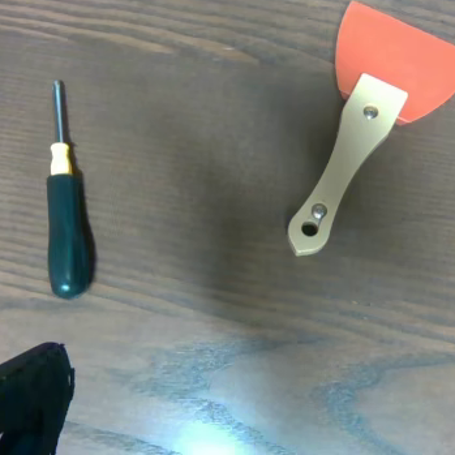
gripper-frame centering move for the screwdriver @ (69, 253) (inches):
4.9 left, 2.2 down
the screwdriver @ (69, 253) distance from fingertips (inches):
7.8
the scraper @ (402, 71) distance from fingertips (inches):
9.9
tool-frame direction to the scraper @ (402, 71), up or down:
up
